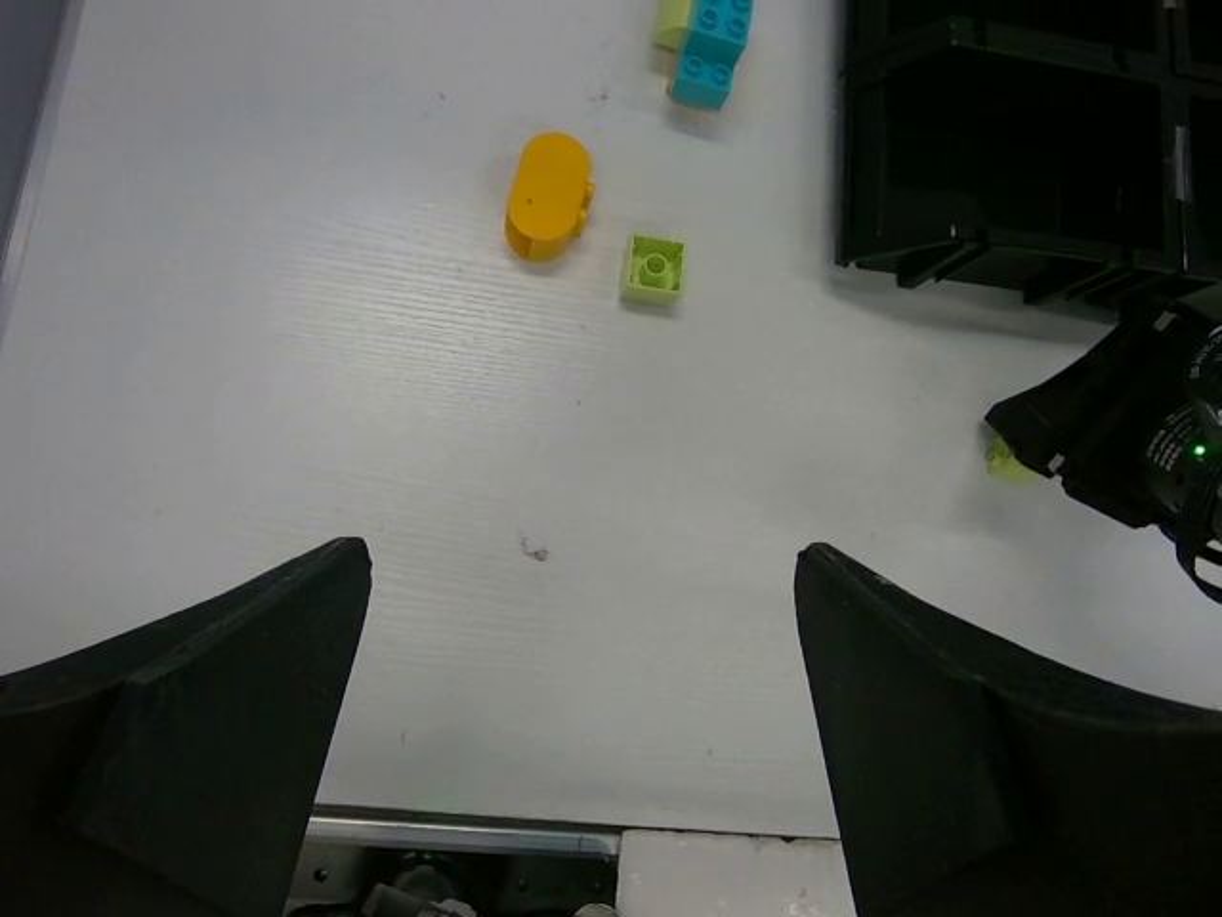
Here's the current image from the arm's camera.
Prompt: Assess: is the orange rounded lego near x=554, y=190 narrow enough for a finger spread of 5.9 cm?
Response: yes

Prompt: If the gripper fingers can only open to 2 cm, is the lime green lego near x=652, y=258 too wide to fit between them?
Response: yes

